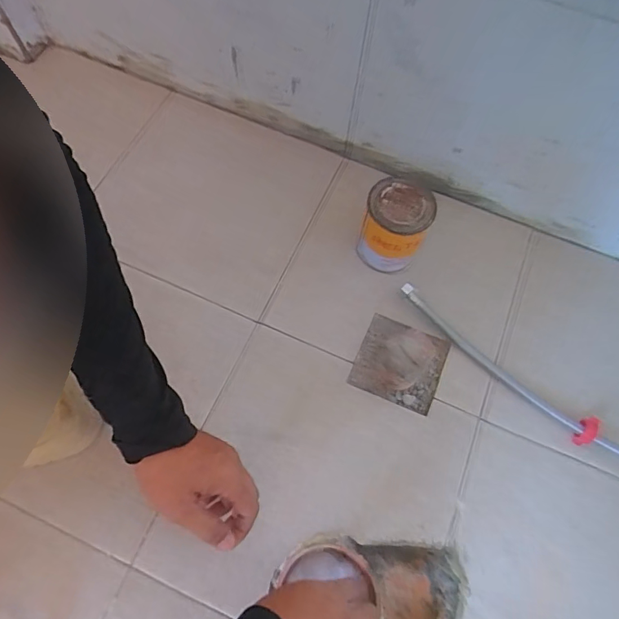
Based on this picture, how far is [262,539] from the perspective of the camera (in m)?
0.458

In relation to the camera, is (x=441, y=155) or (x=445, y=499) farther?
(x=441, y=155)

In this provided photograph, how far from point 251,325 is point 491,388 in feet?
0.979

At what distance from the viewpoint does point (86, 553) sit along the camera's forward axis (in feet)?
1.470

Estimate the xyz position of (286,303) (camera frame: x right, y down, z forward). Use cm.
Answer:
(-2.9, -0.8, 56.9)

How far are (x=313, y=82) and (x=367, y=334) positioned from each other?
0.322 m

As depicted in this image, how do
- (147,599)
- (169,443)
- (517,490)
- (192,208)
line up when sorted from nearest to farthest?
(169,443) → (147,599) → (517,490) → (192,208)

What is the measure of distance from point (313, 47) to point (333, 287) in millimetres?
283

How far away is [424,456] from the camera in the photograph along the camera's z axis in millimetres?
496

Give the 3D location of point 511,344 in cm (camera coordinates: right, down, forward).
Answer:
(24.6, 4.2, 53.7)

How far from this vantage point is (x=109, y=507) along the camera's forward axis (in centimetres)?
46.6

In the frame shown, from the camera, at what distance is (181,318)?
0.548 meters

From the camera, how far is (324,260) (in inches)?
23.34

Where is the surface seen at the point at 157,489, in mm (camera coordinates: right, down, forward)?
(-127, 150, 367)

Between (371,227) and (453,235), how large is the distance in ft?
0.444

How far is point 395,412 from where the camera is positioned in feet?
1.697

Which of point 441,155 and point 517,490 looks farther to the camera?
point 441,155

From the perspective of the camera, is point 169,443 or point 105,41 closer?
point 169,443

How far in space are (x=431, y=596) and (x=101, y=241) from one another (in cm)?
49.9

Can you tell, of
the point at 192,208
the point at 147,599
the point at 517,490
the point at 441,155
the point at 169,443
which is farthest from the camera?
the point at 192,208

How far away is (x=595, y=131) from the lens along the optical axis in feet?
1.432

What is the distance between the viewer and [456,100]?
0.480 m

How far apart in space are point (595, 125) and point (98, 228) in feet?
1.560
